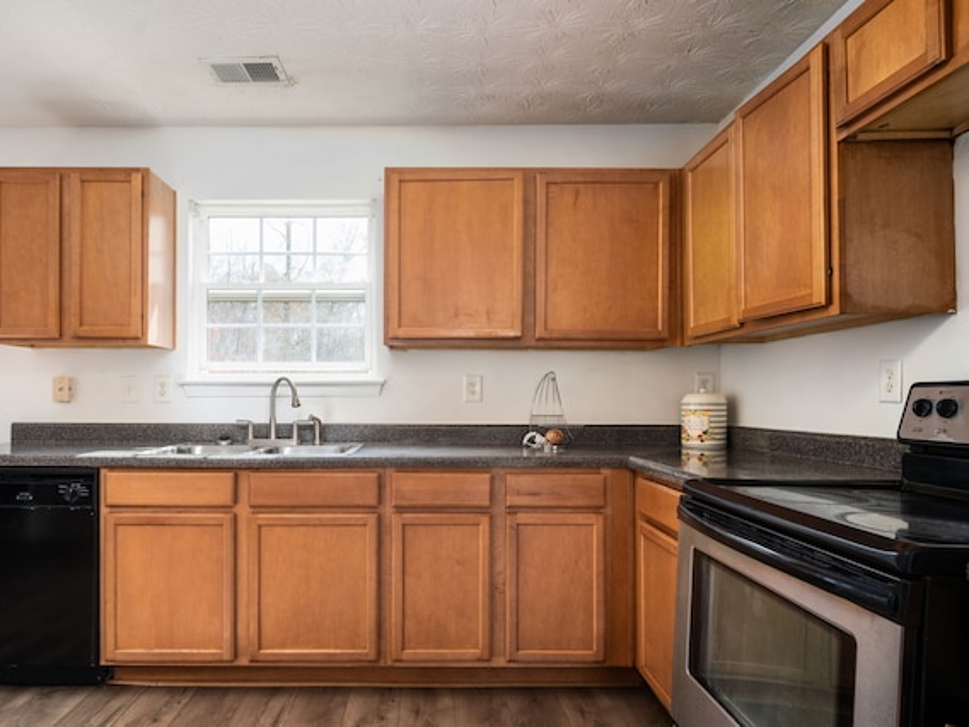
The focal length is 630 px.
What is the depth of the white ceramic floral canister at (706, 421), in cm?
264.1
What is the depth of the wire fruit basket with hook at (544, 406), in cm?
299.0
